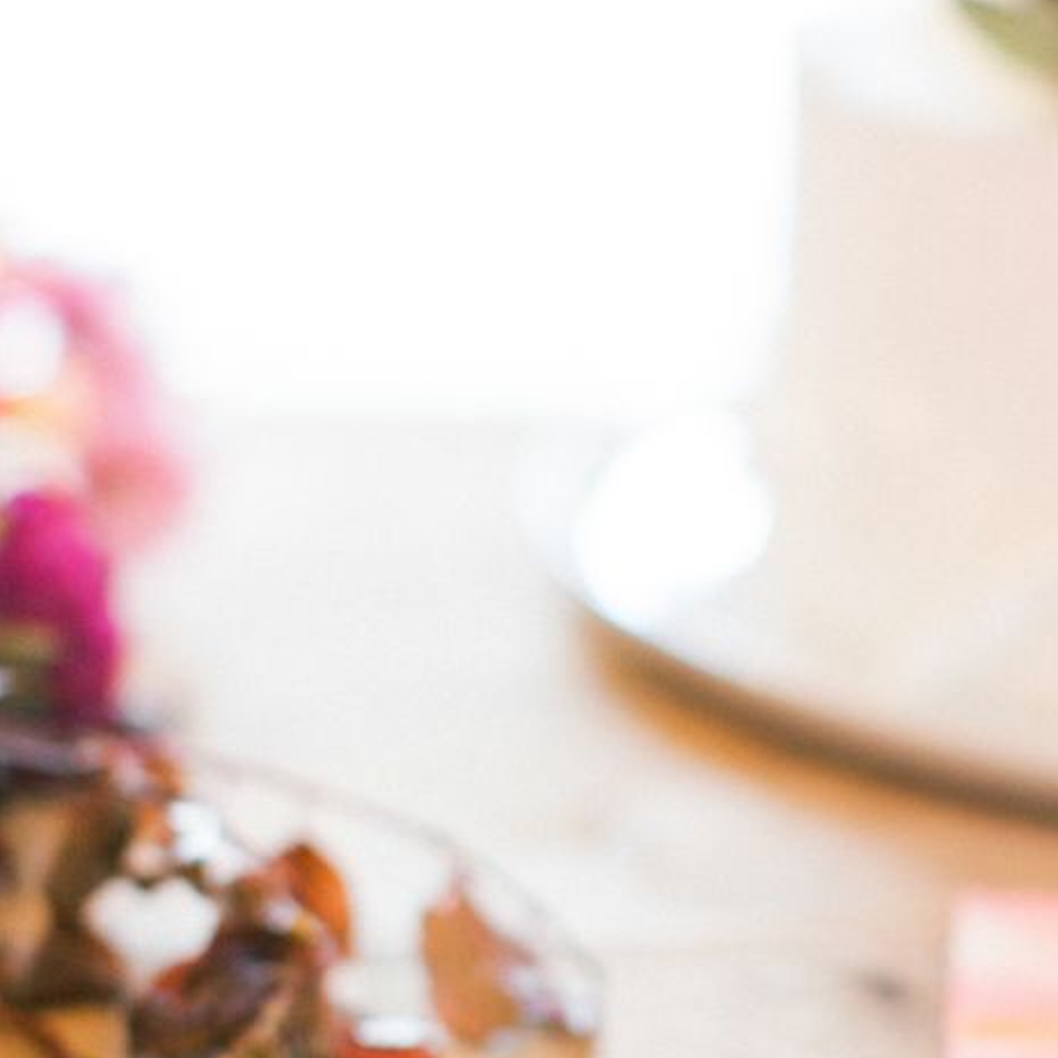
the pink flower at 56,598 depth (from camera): 526 mm.
